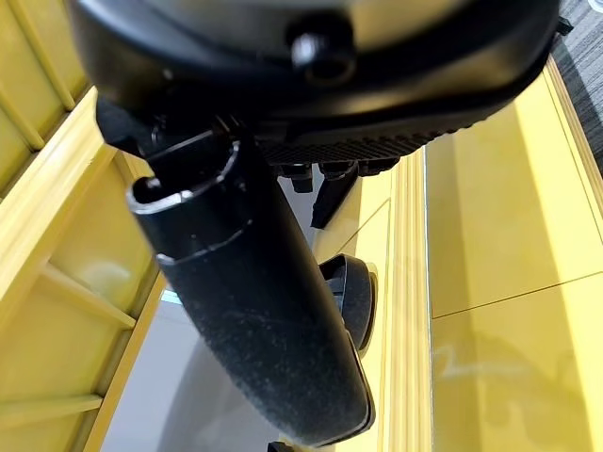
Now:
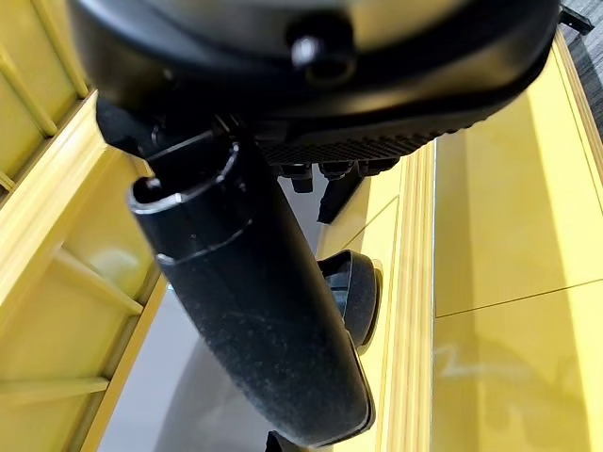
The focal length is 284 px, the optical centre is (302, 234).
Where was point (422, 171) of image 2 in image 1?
[412, 174]
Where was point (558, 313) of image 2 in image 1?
[553, 309]
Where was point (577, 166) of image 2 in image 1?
[563, 163]
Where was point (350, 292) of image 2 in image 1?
[346, 297]
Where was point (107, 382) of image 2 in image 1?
[101, 400]
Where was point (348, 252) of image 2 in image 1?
[342, 257]
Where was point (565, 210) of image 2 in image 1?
[555, 207]
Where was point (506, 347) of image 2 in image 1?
[504, 346]
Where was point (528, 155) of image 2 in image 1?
[515, 154]
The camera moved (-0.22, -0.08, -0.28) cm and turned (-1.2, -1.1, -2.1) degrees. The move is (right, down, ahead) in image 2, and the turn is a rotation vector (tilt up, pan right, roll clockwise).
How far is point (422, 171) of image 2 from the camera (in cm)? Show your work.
Match in image 1: (412, 174)
Lens distortion: small
With the camera's turn undone = (412, 174) rotated by (1.2, 1.1, 2.1) degrees = (421, 171)
Shift in x = 421 − 422 = -1 px, too small to triangulate
Depth ≈ 44.8 cm
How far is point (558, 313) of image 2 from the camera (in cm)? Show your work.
Match in image 1: (553, 309)
Lens distortion: small
With the camera's turn undone = (553, 309) rotated by (1.2, 1.1, 2.1) degrees = (559, 313)
Shift in x = 559 − 558 = 1 px, too small to triangulate
Depth ≈ 50.7 cm
